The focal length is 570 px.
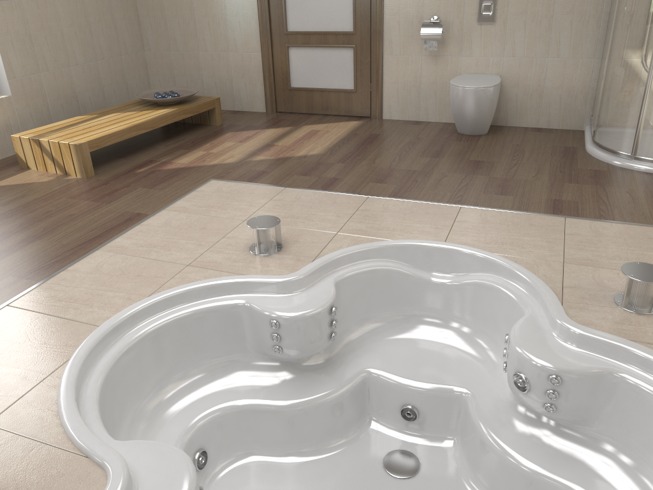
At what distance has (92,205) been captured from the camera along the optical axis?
311 cm

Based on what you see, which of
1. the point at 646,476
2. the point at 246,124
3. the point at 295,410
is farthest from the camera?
the point at 246,124

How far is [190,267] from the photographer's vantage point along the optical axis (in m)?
2.42

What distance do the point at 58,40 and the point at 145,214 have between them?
2217mm

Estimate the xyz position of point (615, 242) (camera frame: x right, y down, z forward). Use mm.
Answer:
(1274, -13, 2492)

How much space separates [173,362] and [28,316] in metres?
0.56

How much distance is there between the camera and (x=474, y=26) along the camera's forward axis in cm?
410

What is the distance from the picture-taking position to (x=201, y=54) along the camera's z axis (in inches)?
197

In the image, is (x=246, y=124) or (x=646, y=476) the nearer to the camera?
(x=646, y=476)

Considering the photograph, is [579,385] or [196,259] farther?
[196,259]

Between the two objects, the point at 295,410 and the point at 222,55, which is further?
the point at 222,55

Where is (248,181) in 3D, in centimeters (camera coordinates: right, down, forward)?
(-47, -38, 338)

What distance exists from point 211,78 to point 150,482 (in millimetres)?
4221

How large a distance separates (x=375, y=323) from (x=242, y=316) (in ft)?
2.12

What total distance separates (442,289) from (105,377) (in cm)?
142

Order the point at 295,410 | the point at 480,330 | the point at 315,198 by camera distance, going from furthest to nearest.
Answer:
1. the point at 315,198
2. the point at 480,330
3. the point at 295,410

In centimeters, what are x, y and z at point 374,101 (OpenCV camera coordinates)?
(39, -117, 461)

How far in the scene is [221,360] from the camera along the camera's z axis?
2.33 meters

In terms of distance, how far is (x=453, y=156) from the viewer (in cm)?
368

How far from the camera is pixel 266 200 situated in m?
3.09

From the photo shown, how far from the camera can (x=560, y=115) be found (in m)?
4.14

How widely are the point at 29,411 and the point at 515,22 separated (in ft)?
12.5

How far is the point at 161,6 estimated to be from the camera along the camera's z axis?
4954 mm
